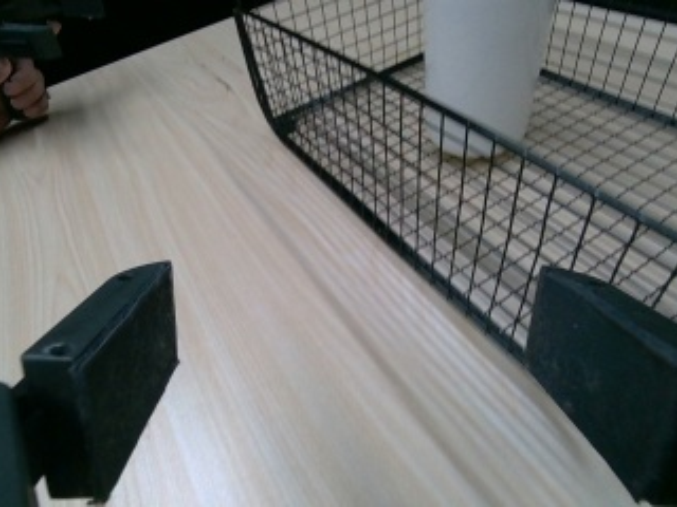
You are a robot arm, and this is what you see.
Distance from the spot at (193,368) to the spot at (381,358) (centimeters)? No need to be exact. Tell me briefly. 10 centimeters or so.
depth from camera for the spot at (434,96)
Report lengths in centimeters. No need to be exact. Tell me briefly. Estimated at 29 centimeters.
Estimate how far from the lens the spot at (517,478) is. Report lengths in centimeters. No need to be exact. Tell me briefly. It's roughly 18 centimeters from the lens.
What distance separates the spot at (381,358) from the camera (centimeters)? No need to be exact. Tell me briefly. Approximately 23 centimeters.
